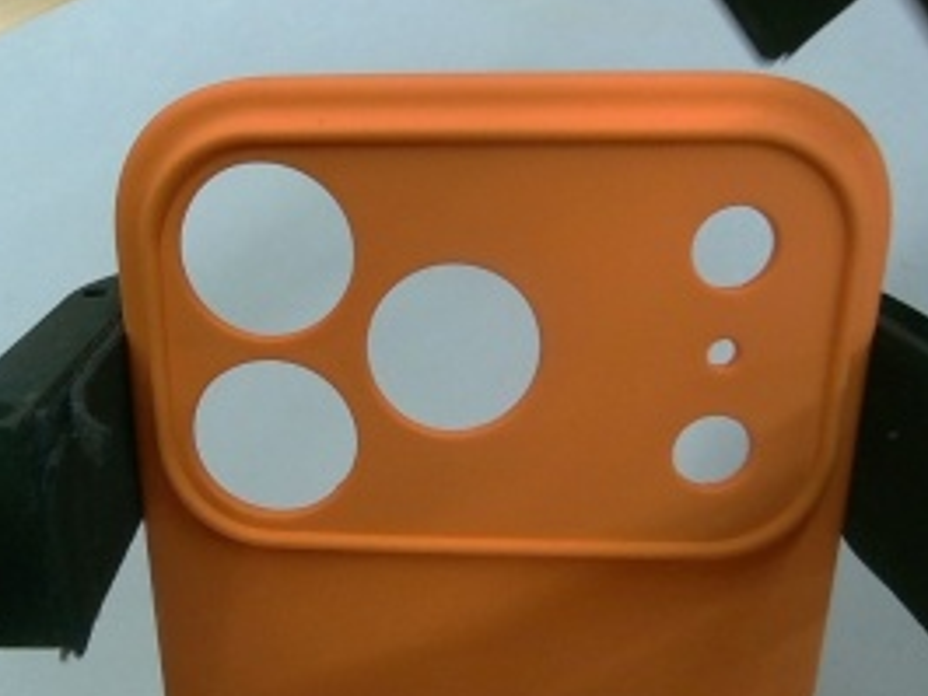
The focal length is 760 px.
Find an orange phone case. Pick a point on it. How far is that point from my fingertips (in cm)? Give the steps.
Where the fingertips would meet: at (457, 344), depth ≈ 11.2 cm
Orange phone case: at (516, 578), depth ≈ 8.5 cm
Forward = object depth - fingertip depth = 8.5 - 11.2 = -2.7 cm
Right of the fingertips ≈ 0.4 cm
Down from the fingertips ≈ 2.5 cm
Total distance = √(forward² + right² + down²) = √((-2.7)² + 0.4² + 2.5²) = 3.7 cm
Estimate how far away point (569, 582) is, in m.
0.084
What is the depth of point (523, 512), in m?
0.083
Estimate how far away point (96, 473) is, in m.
0.077
